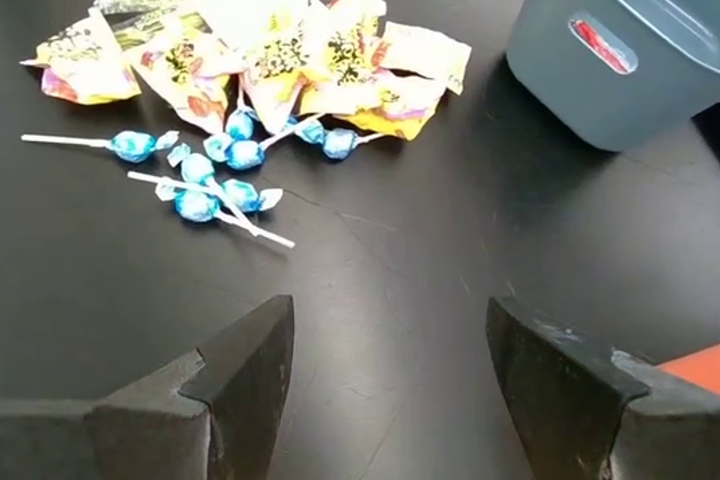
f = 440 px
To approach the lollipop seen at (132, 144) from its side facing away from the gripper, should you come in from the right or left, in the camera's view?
left
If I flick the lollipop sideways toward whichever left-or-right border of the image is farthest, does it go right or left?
right
